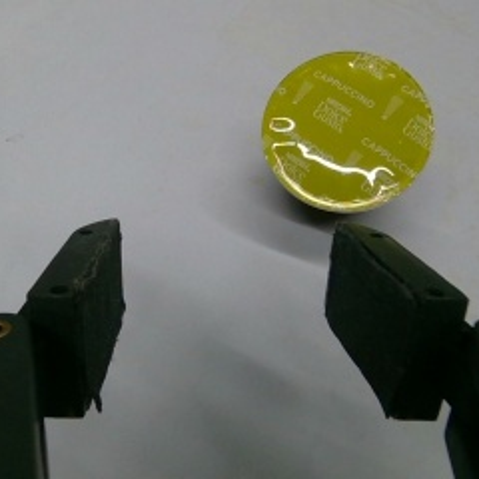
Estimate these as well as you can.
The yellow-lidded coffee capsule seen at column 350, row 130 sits 5.4 in from the camera.
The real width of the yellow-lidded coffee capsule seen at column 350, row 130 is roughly 2.1 in.
